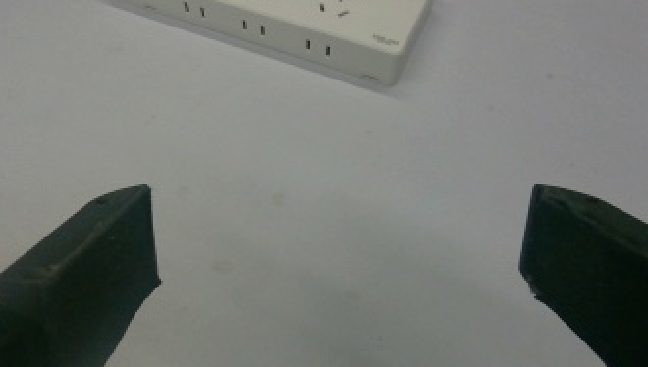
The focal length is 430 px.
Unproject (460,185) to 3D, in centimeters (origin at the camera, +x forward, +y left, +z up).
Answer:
(22.2, -6.9, -0.1)

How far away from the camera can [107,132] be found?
8.94 inches

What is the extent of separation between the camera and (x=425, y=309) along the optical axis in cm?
18.6

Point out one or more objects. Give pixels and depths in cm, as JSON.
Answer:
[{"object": "power strip", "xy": [266, 2], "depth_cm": 25.6}]

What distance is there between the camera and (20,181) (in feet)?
0.68

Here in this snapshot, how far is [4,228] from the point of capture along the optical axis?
7.57 inches

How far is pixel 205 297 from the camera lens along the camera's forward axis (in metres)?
0.18

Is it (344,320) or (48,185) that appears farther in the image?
(48,185)

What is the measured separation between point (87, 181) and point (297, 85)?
127 mm

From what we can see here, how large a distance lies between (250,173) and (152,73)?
0.10 metres

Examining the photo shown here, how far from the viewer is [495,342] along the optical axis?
0.594 feet

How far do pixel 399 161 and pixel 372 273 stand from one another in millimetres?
65

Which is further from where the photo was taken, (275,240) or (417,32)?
(417,32)

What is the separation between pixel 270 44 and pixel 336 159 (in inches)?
3.75

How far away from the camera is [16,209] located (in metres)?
0.20

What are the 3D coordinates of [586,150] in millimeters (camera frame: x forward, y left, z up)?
(240, -142, 18)

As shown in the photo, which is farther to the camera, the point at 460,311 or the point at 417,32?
the point at 417,32

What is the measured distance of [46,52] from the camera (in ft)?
0.85
